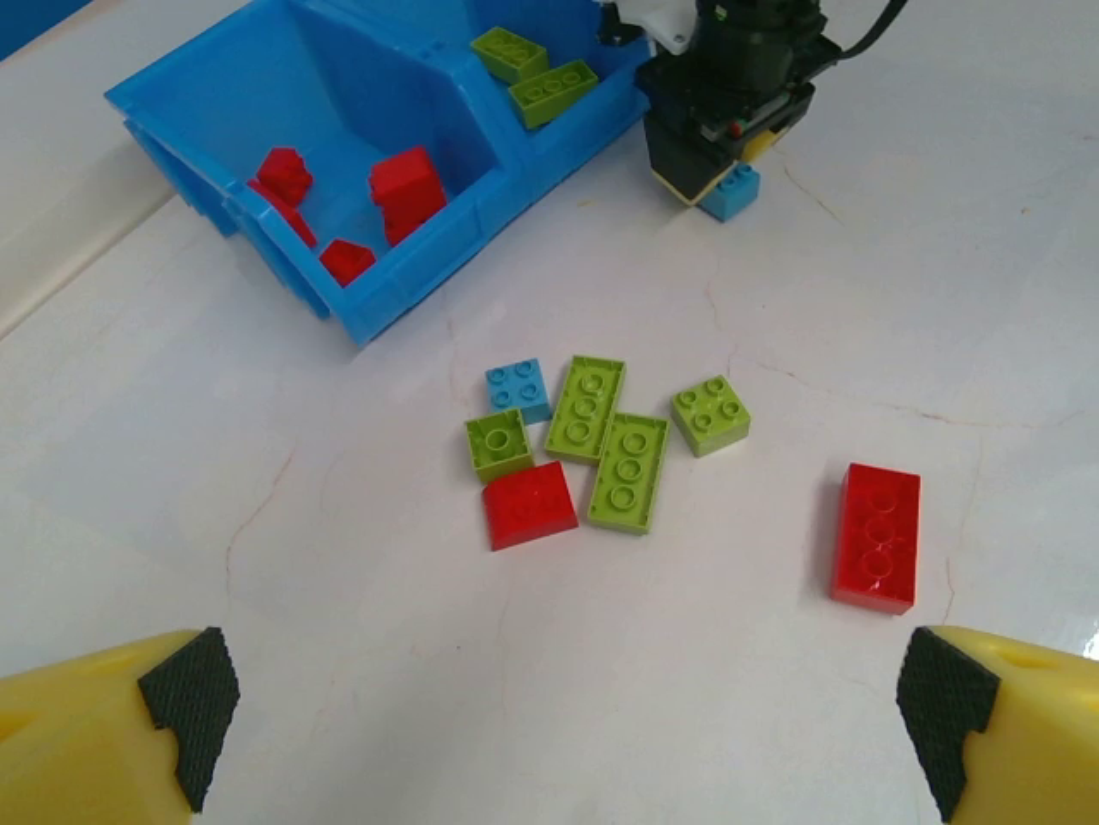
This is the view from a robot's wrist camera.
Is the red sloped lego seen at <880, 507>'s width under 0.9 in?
No
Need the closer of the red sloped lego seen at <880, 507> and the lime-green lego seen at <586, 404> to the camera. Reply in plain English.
It looks like the red sloped lego is nearer.
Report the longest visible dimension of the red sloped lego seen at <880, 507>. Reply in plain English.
Roughly 2.6 in at its longest.
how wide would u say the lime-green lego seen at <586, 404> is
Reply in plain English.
It measures about 1.2 in.
